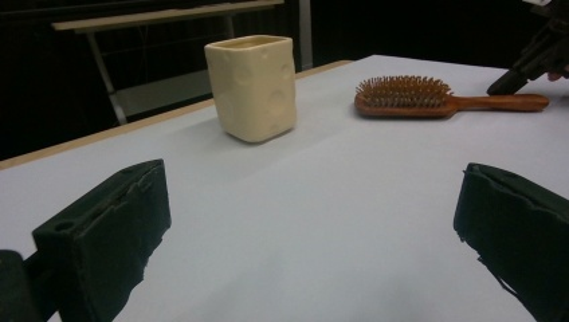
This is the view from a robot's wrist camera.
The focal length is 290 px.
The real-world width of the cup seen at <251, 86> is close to 3.8 inches.
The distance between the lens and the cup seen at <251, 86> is 12.3 inches.
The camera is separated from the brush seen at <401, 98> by 14.7 inches.
